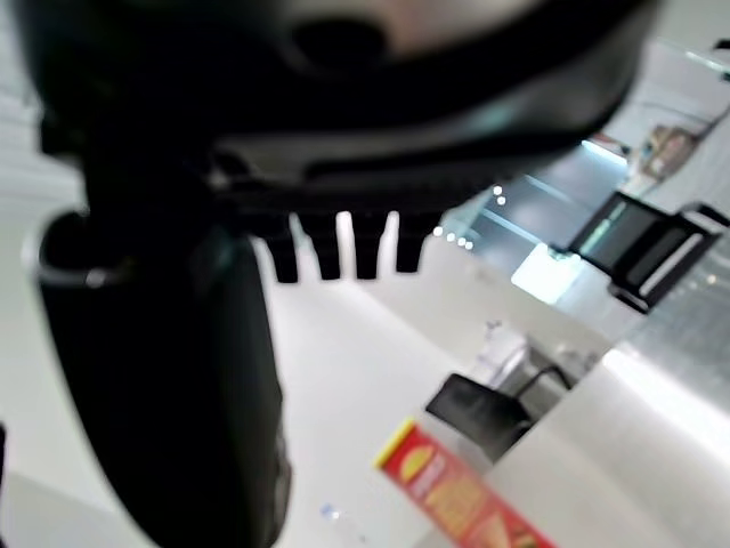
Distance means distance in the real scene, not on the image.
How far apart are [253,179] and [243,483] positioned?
0.195 feet

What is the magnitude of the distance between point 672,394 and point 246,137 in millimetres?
438

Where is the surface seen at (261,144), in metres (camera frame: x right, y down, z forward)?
(-0.016, -0.022, 0.054)

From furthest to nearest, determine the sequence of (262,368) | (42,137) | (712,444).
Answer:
(712,444), (262,368), (42,137)

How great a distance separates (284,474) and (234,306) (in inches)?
2.07

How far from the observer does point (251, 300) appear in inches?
2.75

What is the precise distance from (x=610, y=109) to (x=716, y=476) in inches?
13.66

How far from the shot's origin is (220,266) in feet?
0.201

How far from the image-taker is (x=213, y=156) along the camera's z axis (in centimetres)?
5.4

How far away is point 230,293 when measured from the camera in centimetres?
6.4

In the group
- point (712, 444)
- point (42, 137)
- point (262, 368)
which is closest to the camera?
point (42, 137)

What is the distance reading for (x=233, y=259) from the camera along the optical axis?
63 mm

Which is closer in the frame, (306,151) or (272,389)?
(306,151)

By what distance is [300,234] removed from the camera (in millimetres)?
118

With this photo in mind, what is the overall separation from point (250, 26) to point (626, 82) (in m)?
0.066

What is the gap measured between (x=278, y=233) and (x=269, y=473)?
6.5cm

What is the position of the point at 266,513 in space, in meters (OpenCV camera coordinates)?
(-0.022, 0.051, 0.078)

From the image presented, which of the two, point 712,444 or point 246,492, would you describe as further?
point 712,444

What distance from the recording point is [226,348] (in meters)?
0.064

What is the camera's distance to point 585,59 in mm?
54

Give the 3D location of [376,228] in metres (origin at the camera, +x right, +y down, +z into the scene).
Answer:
(0.005, -0.019, 0.118)

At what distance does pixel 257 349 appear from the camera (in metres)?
0.073
